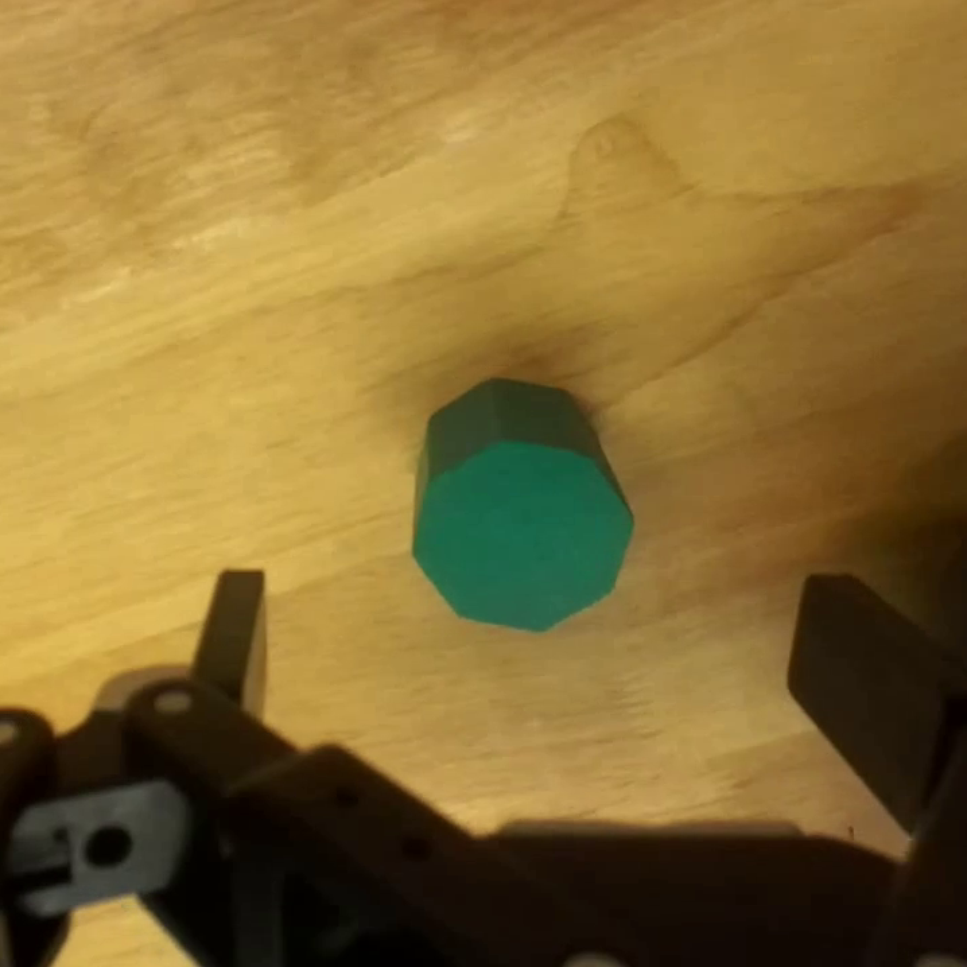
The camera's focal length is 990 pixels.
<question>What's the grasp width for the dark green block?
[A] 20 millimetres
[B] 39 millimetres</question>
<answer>[B] 39 millimetres</answer>
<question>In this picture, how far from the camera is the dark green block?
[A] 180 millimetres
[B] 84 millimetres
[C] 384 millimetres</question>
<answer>[A] 180 millimetres</answer>
